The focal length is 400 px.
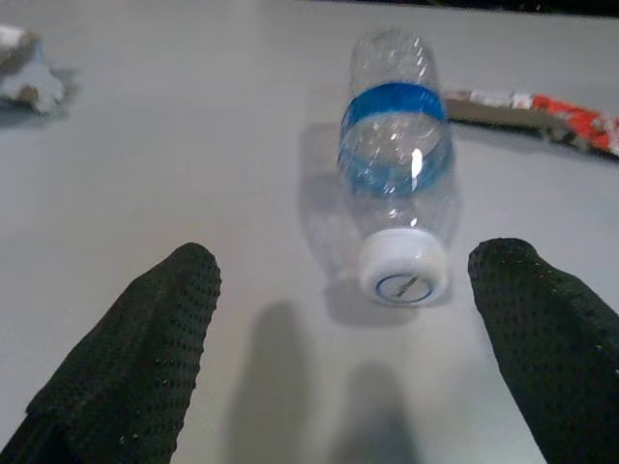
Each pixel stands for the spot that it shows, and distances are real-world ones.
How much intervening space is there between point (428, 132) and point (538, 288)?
9.6 centimetres

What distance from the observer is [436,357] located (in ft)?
0.415

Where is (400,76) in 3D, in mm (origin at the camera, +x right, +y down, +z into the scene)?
(40, -68, 176)

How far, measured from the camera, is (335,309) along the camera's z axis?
0.140m

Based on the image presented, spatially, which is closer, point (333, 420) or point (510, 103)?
point (333, 420)

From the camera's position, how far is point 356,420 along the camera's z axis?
11.1cm

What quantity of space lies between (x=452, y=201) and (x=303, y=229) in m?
0.074

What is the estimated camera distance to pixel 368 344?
130 mm

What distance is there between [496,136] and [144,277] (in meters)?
0.227

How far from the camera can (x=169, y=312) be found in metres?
0.069

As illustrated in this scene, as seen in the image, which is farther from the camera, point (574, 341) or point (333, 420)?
point (333, 420)

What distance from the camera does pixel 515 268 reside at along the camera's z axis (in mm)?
81

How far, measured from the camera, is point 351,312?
0.139 metres

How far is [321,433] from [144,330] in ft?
0.222

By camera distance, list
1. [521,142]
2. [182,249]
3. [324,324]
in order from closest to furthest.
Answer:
1. [182,249]
2. [324,324]
3. [521,142]

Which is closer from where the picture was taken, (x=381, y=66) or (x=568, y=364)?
(x=568, y=364)

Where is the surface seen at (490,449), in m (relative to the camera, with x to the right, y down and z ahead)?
(0.048, 0.060, 0.104)

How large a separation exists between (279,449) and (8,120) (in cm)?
25.0

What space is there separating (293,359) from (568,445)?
78 mm

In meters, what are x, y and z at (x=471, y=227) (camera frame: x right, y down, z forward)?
(0.070, 0.000, 0.172)

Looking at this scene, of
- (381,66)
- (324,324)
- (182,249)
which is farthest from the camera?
(381,66)

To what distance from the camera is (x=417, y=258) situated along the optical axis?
0.121m

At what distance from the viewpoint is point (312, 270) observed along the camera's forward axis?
153mm
